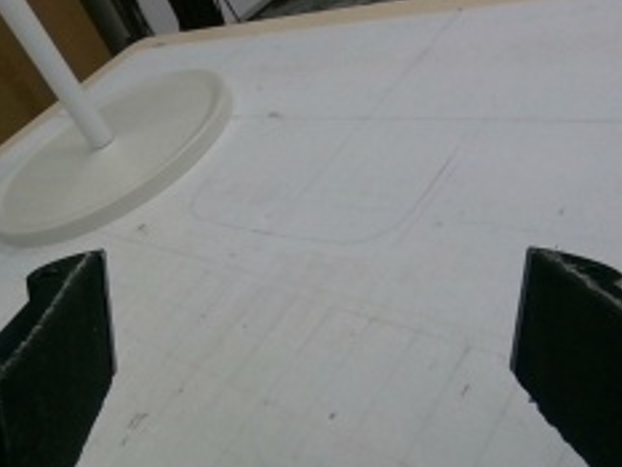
What's the z-distance of the point at x=156, y=214 from the camera?
A. 35.0 centimetres
B. 67.5 centimetres
C. 9.4 centimetres
D. 18.1 centimetres
Answer: A
The point at x=206, y=1 farther than the point at x=489, y=438 by?
A. 76.4 centimetres
B. 135.7 centimetres
Answer: B
How far off is the point at x=161, y=190 from whoever took this picture?
A. 37.0 centimetres
B. 63.5 centimetres
Answer: A
the depth at the point at x=222, y=209?
A. 69.8 centimetres
B. 32.6 centimetres
Answer: B
Is distance camera to the point at x=73, y=49 smaller than 100 centimetres?
A. No
B. Yes
Answer: A
Can you estimate how far the point at x=489, y=438 is from the point at x=161, y=190?
A. 39.8 centimetres
B. 26.2 centimetres
Answer: B
